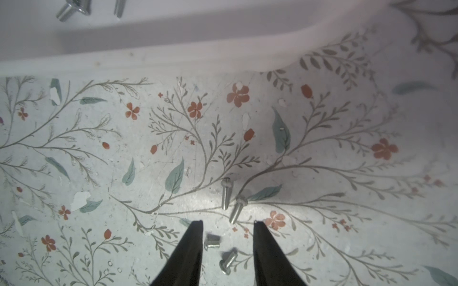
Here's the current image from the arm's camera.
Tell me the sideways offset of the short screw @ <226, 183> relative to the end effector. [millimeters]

1 mm left.

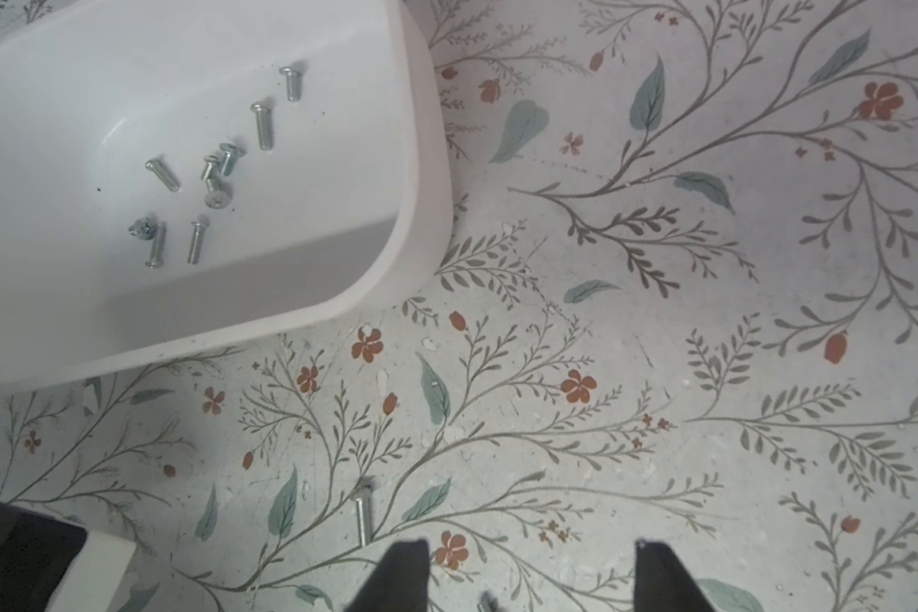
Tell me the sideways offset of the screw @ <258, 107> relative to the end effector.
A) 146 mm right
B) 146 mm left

B

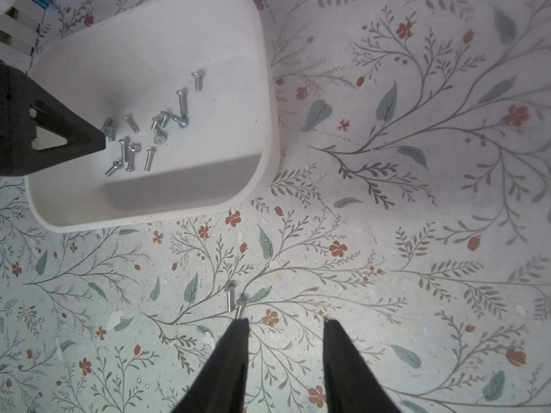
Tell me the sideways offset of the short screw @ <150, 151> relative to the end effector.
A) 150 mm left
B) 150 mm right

A

